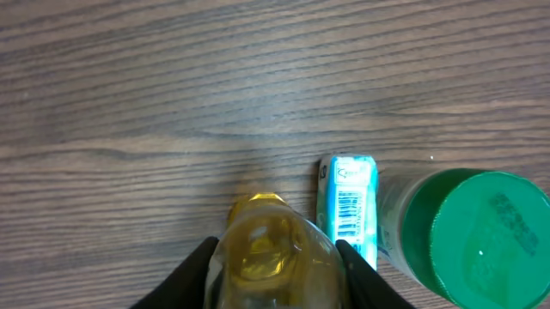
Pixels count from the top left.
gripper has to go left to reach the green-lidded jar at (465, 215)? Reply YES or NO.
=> NO
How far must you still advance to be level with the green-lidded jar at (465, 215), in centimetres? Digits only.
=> 2.7
